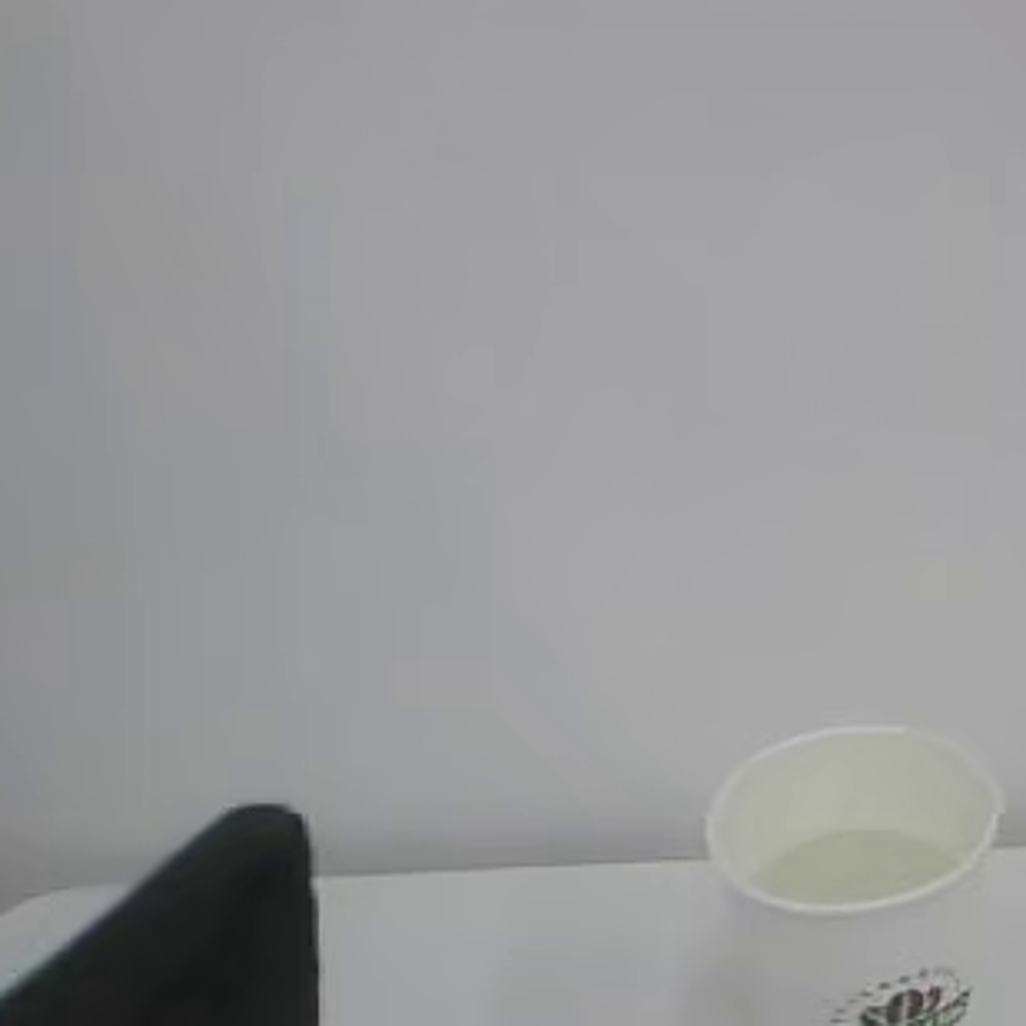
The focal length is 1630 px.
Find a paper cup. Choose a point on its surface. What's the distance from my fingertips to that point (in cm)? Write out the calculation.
Where the fingertips would meet: at (738, 924), depth ≈ 12.0 cm
Paper cup: at (861, 951), depth ≈ 44.3 cm
Forward = object depth − fingertip depth = 44.3 − 12.0 = 32.3 cm
Right of the fingertips ≈ 3.9 cm
Down from the fingertips ≈ 9.2 cm
Straight-line distance = √(forward² + right² + down²) = √(32.3² + 3.9² + 9.2²) = 33.8 cm
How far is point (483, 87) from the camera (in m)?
0.53
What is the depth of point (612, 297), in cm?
56.0
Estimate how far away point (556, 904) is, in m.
0.63
